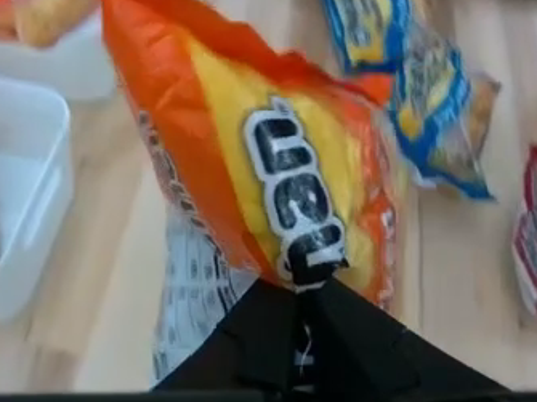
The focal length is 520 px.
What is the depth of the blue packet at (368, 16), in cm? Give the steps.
True size ≈ 8.7 cm
Endpoints: (327, 16), (422, 16)
Apparent size = 422 - 327 = 95 px
Depth = focal length · true size / apparent size = 520 · 8.7 / 95 = 47.6 cm
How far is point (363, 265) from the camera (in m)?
0.105
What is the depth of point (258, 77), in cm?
10.5
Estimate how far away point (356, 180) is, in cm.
10.7
